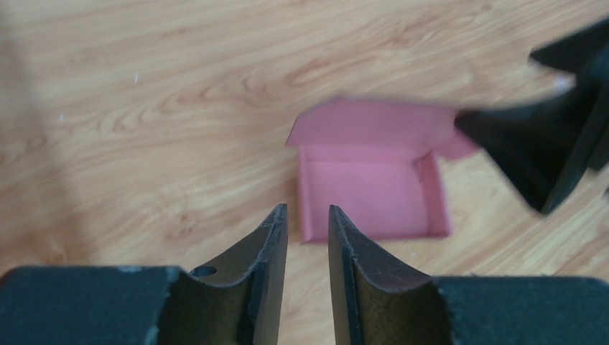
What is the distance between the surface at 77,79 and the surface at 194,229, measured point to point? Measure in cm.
about 16.1 cm
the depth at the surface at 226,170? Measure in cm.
about 26.8 cm
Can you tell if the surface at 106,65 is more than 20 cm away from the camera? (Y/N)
Y
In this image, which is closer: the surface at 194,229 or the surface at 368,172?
the surface at 194,229
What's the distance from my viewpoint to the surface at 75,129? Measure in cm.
about 24.8 cm
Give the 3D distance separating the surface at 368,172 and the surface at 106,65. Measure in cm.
about 25.1 cm
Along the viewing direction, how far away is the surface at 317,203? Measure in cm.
about 27.6 cm
